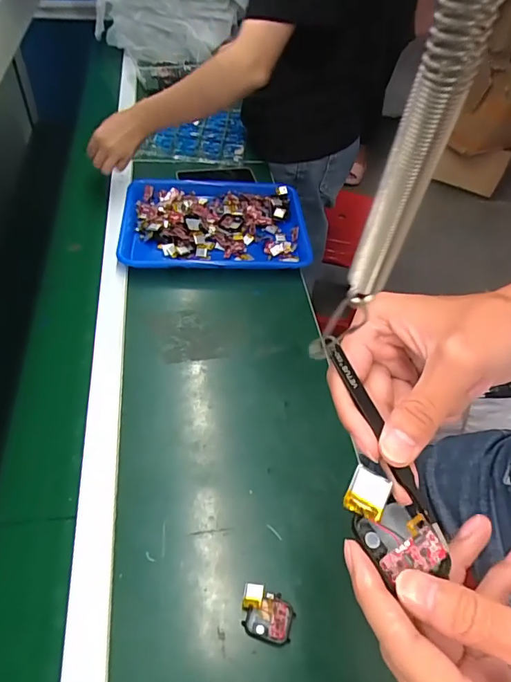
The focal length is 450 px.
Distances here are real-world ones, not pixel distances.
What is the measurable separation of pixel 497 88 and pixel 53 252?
74.05 inches

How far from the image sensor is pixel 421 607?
0.644ft

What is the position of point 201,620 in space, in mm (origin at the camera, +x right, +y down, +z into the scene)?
(-54, 279, 450)

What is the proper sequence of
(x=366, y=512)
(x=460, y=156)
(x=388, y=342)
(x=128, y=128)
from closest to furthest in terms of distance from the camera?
1. (x=366, y=512)
2. (x=388, y=342)
3. (x=128, y=128)
4. (x=460, y=156)

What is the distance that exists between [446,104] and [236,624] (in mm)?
2138

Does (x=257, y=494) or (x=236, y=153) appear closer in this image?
(x=257, y=494)

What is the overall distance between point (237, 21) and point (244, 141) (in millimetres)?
535

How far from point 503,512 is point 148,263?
600 mm

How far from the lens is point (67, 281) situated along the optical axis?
29.09 inches

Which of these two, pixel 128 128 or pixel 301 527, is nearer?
pixel 301 527

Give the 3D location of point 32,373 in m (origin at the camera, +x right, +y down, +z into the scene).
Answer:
(-0.308, 0.045, 0.623)

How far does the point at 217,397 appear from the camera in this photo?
613 mm

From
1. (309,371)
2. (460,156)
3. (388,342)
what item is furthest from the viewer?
(460,156)

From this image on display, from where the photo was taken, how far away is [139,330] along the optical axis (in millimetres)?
680

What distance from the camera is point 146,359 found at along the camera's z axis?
649 millimetres

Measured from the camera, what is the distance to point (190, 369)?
638 millimetres

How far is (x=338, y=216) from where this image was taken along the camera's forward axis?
1378 millimetres

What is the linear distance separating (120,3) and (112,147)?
687 mm

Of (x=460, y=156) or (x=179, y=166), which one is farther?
(x=460, y=156)

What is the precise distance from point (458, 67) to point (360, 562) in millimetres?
2101

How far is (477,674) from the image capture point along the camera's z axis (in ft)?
0.65

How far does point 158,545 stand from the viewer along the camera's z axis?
1.603ft

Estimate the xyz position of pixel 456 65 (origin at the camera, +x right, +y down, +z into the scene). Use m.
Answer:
(0.791, -1.082, 1.772)
